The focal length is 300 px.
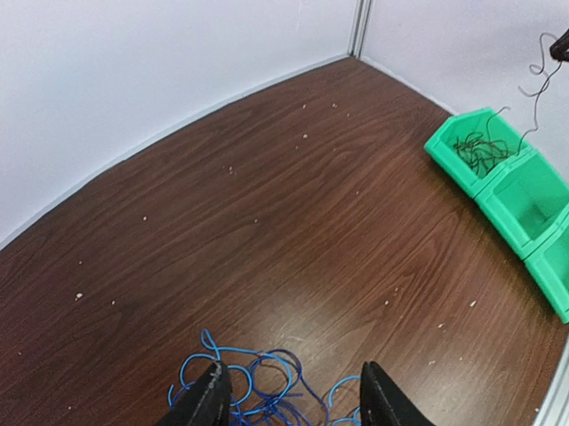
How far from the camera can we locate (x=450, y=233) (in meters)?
0.389

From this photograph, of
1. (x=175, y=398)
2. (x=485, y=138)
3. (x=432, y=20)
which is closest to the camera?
(x=175, y=398)

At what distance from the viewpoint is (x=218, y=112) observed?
508 mm

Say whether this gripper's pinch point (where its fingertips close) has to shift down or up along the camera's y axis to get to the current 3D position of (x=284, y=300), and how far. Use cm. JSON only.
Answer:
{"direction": "down", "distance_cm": 3.5}

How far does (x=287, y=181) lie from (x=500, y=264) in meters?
0.341

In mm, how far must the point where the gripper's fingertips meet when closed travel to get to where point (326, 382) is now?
222

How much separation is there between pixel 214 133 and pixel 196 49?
0.497 ft

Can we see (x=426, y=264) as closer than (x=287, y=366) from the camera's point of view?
No

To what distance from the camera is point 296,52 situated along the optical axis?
0.583 m

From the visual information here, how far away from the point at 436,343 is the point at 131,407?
350 mm

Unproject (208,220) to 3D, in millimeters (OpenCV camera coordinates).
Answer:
(-109, -2, 381)

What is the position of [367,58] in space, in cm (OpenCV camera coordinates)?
(19.9, -43.2, 69.2)

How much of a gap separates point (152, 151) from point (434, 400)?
532mm

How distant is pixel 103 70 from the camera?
1.102ft

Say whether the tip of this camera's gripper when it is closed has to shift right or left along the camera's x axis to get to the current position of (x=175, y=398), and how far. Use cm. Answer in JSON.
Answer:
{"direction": "left", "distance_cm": 12.2}

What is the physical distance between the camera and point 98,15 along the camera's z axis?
274mm

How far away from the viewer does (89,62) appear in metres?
0.311

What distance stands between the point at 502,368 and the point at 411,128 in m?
0.433

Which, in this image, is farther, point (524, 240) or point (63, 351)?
point (524, 240)

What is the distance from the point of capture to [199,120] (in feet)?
1.624

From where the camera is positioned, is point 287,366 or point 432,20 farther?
point 432,20

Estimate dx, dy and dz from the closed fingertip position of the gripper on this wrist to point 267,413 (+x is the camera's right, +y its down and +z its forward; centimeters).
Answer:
(-2.6, 14.0, 16.6)

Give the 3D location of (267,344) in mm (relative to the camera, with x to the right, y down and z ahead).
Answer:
(-27, 131, 300)

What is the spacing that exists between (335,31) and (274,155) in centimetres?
41.4

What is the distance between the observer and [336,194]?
41.5cm

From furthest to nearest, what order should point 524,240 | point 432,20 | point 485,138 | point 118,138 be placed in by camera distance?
point 432,20 → point 485,138 → point 118,138 → point 524,240

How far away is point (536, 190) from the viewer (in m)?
0.421
